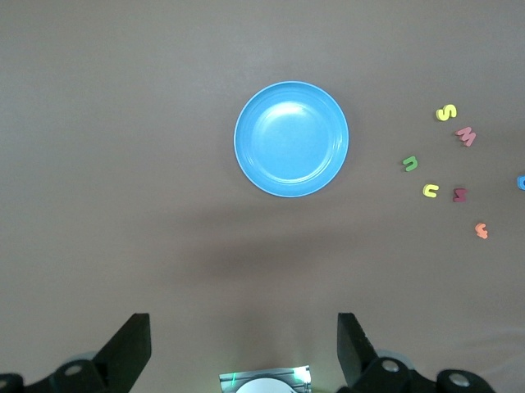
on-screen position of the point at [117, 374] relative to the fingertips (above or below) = Below.
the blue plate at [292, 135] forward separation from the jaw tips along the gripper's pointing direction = 16.2 in.
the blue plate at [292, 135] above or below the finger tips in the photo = Above.
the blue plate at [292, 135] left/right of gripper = Right.
